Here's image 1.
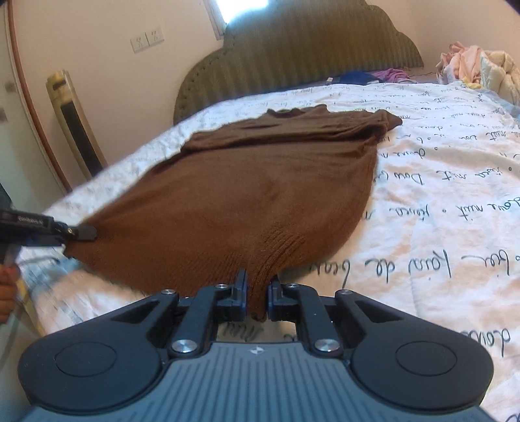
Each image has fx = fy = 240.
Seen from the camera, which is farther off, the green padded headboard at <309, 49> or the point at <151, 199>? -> The green padded headboard at <309, 49>
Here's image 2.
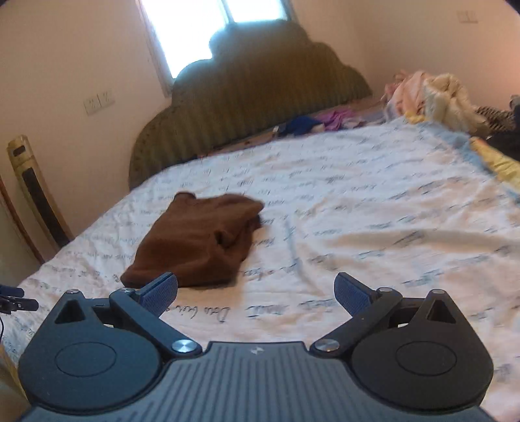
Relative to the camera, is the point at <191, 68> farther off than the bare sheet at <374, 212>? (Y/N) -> Y
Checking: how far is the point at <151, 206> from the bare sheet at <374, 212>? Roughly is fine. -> 59 centimeters
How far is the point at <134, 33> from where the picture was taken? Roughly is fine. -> 96 centimeters
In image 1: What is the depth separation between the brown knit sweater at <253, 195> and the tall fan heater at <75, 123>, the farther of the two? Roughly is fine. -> 58 centimeters
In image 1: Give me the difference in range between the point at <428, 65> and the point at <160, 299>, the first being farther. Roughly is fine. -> 142 centimeters
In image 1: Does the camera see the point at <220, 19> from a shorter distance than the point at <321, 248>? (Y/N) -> N
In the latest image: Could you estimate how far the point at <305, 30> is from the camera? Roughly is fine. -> 149 centimeters
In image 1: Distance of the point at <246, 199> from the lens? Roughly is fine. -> 25 centimeters
